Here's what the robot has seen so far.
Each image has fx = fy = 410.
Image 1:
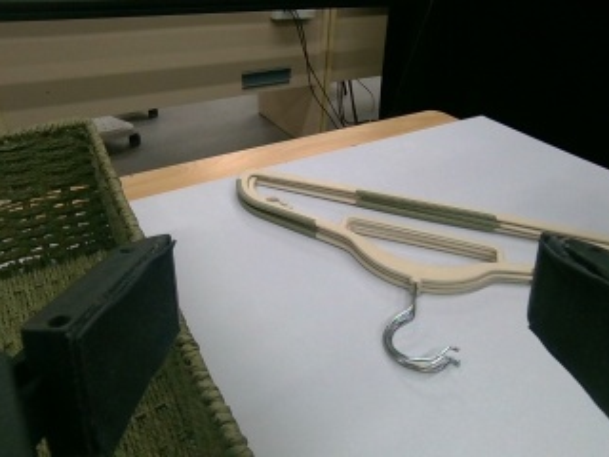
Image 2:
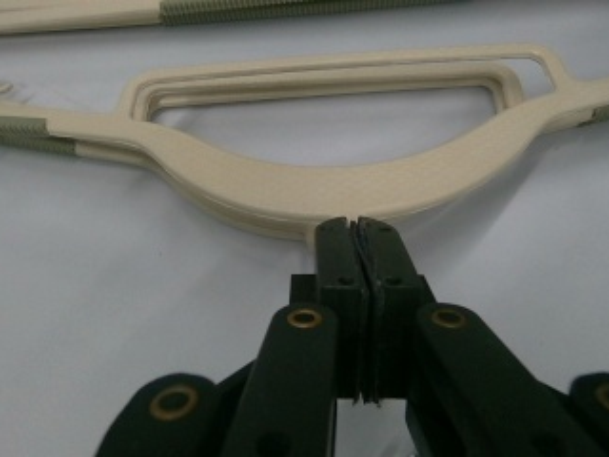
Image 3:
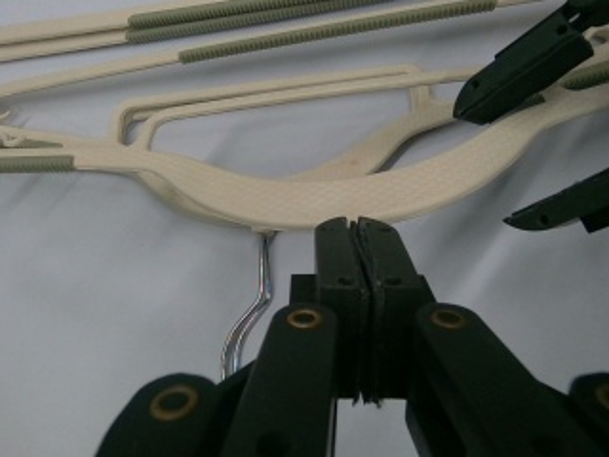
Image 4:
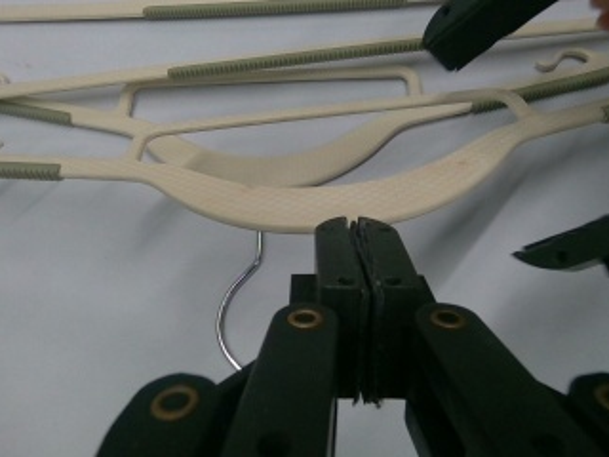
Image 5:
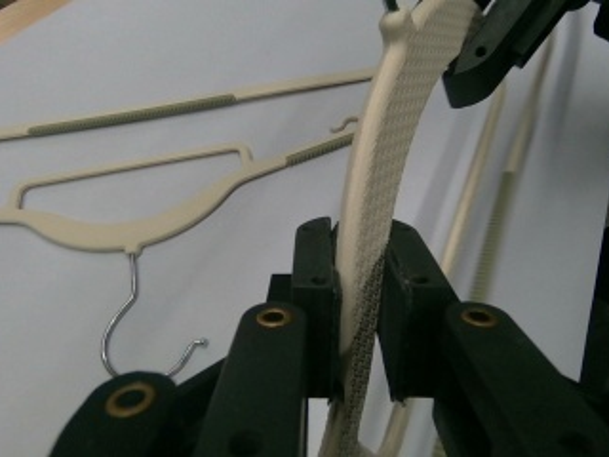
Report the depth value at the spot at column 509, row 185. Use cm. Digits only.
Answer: 26.3
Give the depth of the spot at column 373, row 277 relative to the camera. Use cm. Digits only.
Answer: 9.1
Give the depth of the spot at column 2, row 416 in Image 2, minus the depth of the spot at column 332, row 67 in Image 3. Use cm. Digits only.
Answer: -7.2
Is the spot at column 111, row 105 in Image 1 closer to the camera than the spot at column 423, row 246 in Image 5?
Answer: no
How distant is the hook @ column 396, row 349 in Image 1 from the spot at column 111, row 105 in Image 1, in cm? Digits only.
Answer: 137.0
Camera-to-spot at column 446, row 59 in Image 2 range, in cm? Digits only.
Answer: 16.2
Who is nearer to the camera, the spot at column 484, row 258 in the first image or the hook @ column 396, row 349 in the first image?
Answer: hook @ column 396, row 349 in the first image
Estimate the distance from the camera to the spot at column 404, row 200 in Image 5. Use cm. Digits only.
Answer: 25.9
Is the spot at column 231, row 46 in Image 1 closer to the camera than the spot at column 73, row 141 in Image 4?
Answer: no
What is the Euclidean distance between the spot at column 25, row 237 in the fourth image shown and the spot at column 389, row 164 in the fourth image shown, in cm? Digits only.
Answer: 17.2
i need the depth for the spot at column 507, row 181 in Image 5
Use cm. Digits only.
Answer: 26.5
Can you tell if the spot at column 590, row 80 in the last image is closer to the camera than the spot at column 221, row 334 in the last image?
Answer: no
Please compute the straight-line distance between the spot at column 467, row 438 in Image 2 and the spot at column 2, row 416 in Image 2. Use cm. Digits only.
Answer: 14.7
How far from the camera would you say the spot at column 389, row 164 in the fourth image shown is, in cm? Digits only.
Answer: 19.2
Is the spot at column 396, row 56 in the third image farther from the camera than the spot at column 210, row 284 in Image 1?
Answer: no
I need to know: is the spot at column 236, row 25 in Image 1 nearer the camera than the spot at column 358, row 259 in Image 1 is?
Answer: no
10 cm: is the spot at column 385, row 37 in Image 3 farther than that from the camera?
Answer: yes
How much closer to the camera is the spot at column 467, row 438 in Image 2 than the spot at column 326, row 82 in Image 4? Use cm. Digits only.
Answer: 15.9
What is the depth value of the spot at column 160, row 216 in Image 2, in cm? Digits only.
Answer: 15.8
